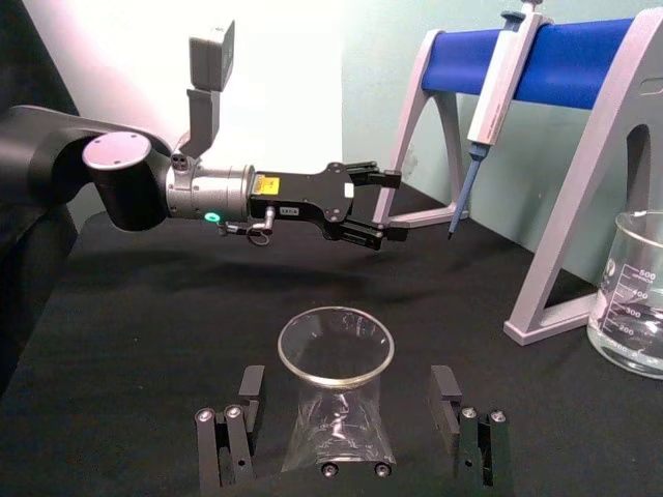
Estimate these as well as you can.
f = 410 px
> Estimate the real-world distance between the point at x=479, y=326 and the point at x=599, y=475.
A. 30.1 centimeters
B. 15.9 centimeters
B.
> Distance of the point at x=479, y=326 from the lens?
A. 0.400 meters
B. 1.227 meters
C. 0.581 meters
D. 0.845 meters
A.
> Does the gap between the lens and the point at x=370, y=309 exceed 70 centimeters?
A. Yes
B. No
B.
